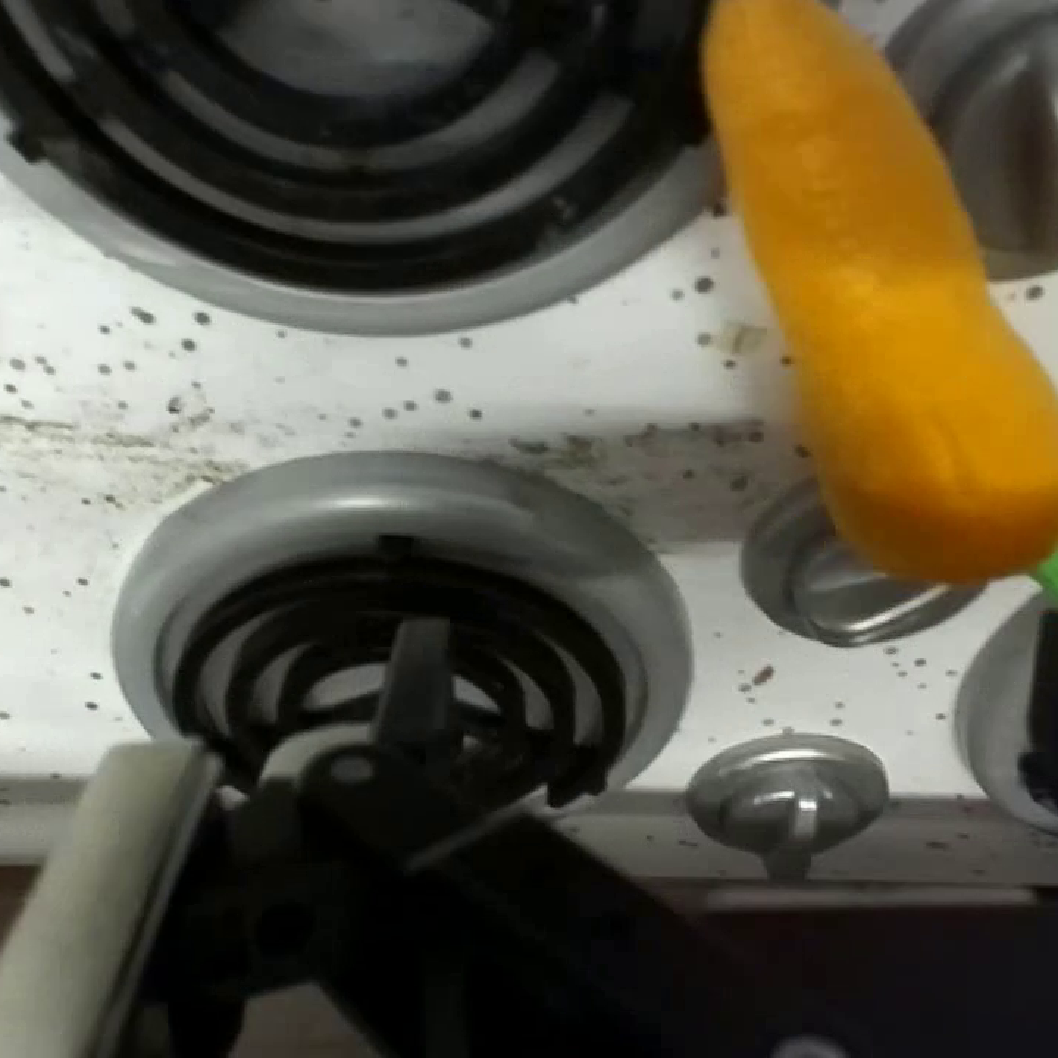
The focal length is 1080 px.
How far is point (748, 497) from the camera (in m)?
0.211
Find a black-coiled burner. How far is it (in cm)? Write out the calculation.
Location: (296, 637)
Edge pixels: (183, 651), (625, 688)
Size in the image = √((625 - 183)² + (688 - 651)²) = 444 px
True size ≈ 9.5 cm
Depth = focal length × true size / size in the image = 1080 × 9.5 / 444 = 23.1 cm
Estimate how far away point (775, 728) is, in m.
0.263
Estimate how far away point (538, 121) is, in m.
0.151
